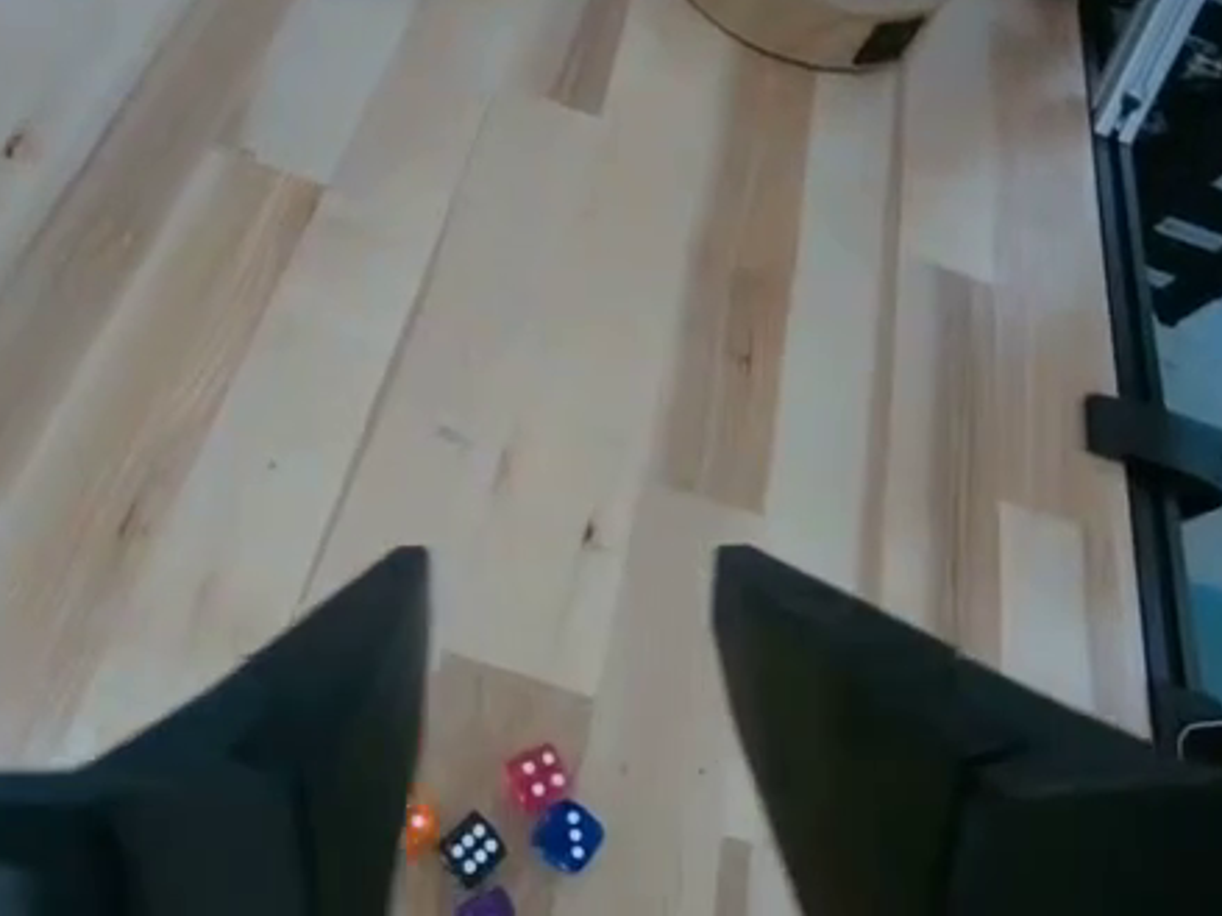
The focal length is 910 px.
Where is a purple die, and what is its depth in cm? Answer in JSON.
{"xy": [566, 833], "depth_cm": 23.0}
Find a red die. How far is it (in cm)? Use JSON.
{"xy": [535, 767], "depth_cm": 23.6}
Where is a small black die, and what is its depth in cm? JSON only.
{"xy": [474, 847], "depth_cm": 22.4}
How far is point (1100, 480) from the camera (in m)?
0.333
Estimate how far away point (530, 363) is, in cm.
30.7
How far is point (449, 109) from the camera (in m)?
0.352
